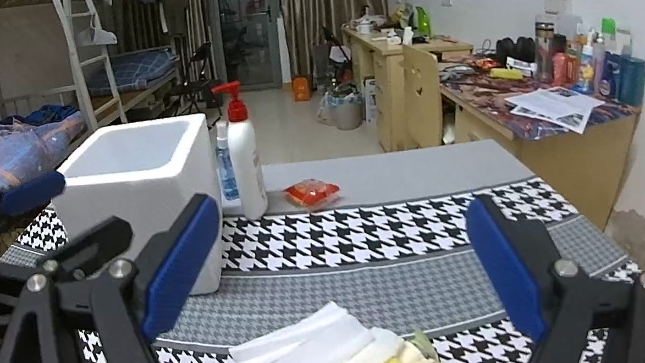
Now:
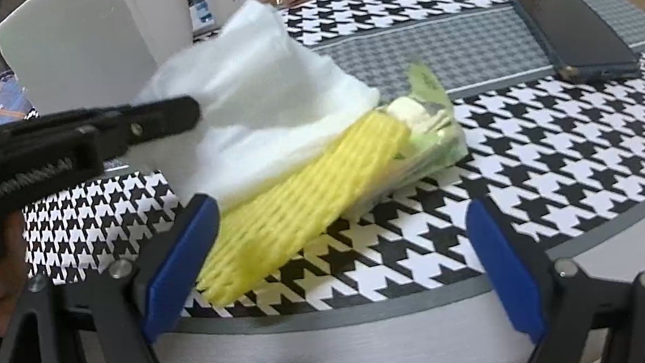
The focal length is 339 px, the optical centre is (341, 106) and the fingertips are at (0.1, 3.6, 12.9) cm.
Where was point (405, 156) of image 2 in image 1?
out of view
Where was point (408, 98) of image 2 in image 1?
[410, 343]
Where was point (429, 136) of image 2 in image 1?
out of view
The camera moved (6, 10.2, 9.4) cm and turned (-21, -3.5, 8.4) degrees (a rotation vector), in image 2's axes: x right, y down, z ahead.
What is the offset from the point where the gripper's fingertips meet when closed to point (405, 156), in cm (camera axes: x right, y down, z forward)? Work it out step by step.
In image 1: out of view, so can't triangulate
Estimated depth ~ 15.3 cm
Right of the camera = (x - centre x) * depth / focal length = (405 - 341) * 15.3 / 339 = 2.9 cm
Down from the camera = (y - centre y) * depth / focal length = (156 - 106) * 15.3 / 339 = 2.3 cm
From the fingertips = (right, down, depth) - fingertips = (2.9, 2.3, 15.3) - (0.1, 3.6, 12.9) = (2.8, -1.3, 2.4) cm
If I closed now, would that point be between the fingertips? no
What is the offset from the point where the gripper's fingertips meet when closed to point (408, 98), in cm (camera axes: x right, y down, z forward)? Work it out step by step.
In image 1: (410, 343)
Lens distortion: too large to triangulate
Estimated depth ~ 19.2 cm
Right of the camera = (x - centre x) * depth / focal length = (408 - 341) * 19.2 / 339 = 3.8 cm
Down from the camera = (y - centre y) * depth / focal length = (98 - 106) * 19.2 / 339 = -0.5 cm
From the fingertips = (right, down, depth) - fingertips = (3.8, -0.5, 19.2) - (0.1, 3.6, 12.9) = (3.7, -4.1, 6.3) cm
If I closed now, would that point be between the fingertips? no
